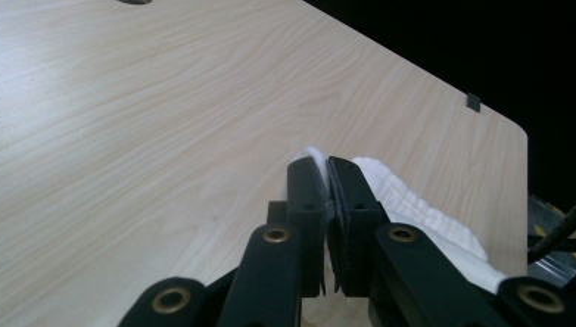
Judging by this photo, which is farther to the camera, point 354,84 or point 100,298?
point 354,84

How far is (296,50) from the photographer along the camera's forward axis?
0.415 metres

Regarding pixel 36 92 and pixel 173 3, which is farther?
pixel 173 3

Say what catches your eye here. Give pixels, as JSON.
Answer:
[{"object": "cloth", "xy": [389, 198]}]

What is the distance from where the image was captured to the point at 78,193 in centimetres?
20.8

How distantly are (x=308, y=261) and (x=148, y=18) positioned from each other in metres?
0.385

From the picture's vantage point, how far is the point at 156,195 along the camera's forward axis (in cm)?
22.3

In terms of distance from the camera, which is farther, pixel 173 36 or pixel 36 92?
pixel 173 36

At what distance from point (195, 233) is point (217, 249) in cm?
1.9

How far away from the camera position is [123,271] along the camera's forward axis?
18.5cm

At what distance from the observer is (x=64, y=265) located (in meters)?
0.179

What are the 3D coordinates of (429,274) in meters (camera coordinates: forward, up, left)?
(0.058, -0.020, -0.026)

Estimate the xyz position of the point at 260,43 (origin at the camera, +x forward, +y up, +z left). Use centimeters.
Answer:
(40.1, 15.1, 3.5)

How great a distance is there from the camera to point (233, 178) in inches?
9.91

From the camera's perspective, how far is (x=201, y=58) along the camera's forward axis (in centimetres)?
34.5

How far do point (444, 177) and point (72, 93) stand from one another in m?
0.353

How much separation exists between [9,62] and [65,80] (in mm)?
45

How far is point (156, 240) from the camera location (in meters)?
0.202
